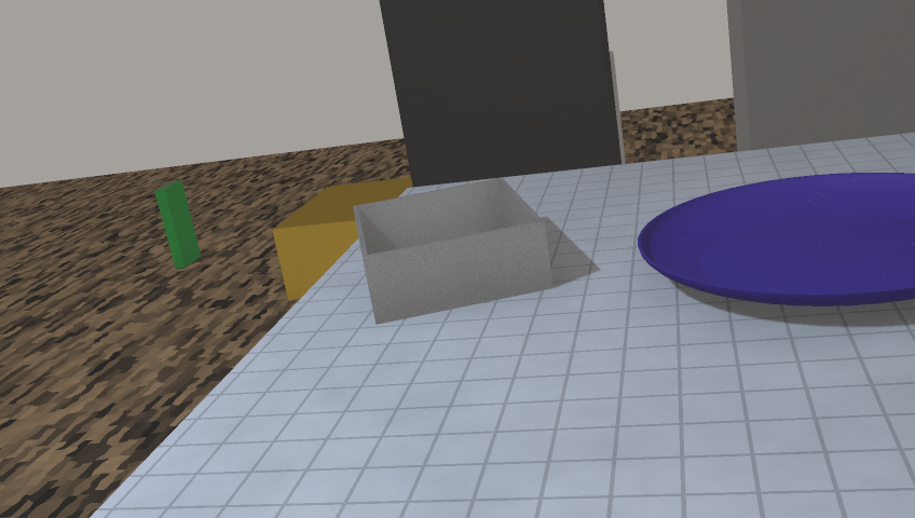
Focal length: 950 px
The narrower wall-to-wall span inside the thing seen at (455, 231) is 11.8cm.
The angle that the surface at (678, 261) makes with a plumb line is 70 deg.
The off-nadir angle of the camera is 72 deg.
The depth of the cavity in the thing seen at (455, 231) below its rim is 4.5cm.
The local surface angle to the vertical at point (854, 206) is 72 deg.
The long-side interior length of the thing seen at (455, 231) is 14.3cm.
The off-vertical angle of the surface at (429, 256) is 0 deg.
